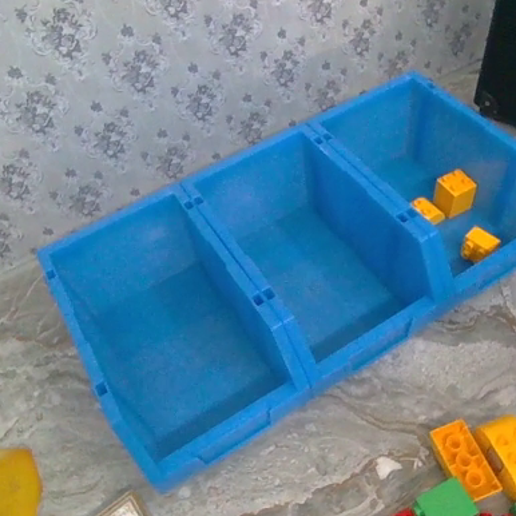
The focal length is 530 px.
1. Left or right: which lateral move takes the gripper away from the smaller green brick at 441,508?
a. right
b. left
b. left
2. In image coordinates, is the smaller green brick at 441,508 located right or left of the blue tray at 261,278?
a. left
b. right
b. right
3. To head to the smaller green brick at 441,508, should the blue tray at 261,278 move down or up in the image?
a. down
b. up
a. down
